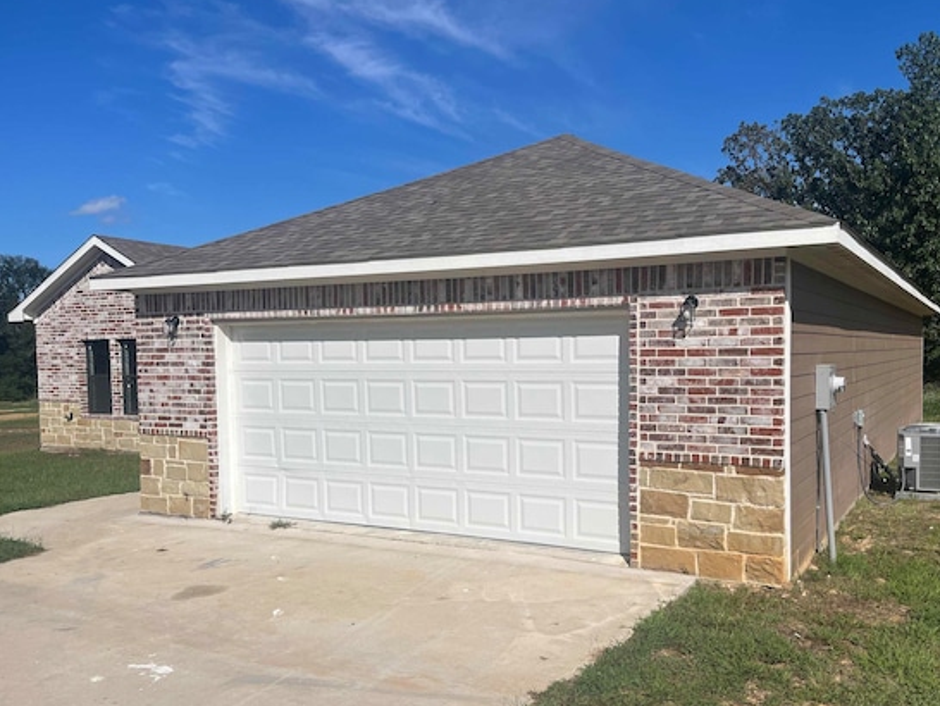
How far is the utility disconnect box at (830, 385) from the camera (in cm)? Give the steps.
Edges: (828, 364), (828, 411)
True size ≈ 39.9 cm
Apparent size = 411 − 364 = 47 px
Focal length ≈ 810 px
Distance = focal length × true size ÷ apparent size = 810 × 39.9 ÷ 47 = 687.6 cm
